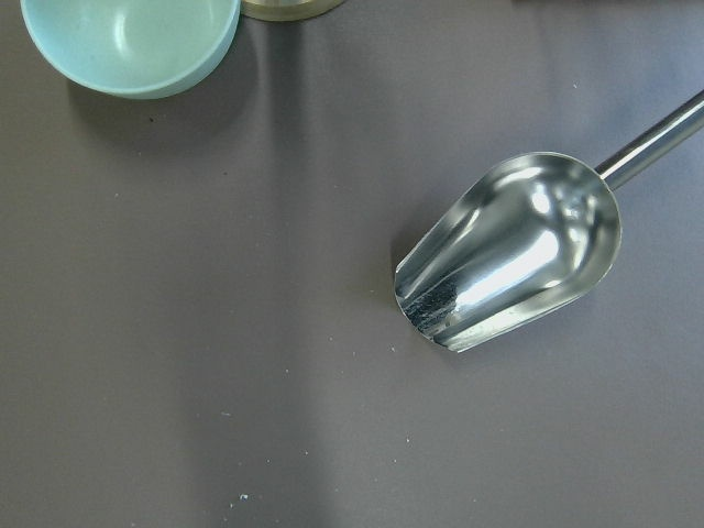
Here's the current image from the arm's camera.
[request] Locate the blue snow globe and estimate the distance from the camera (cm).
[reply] I don't see the blue snow globe anywhere in the frame.
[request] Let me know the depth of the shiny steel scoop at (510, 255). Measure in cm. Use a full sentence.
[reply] In this image, the depth of the shiny steel scoop at (510, 255) is roughly 33.7 centimetres.
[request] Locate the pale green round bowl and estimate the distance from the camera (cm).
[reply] (129, 41), 35.9 centimetres
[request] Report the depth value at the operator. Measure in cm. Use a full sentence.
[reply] The camera can't see the operator from here.
